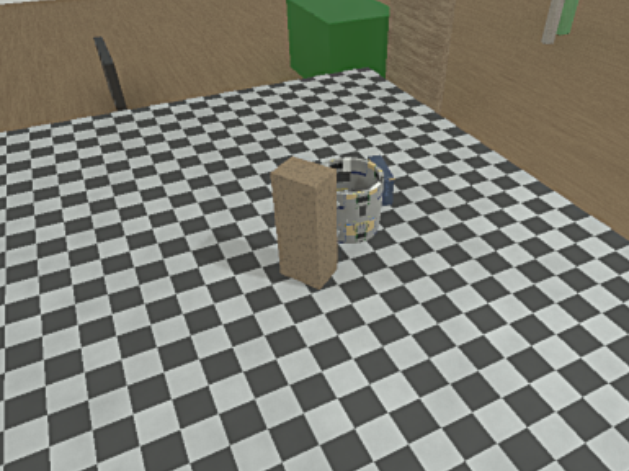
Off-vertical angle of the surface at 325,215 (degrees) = 0
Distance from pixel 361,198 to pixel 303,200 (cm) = 11.5
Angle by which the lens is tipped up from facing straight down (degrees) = 52
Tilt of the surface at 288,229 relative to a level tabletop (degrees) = 90
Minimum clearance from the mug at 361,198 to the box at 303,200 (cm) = 1.6
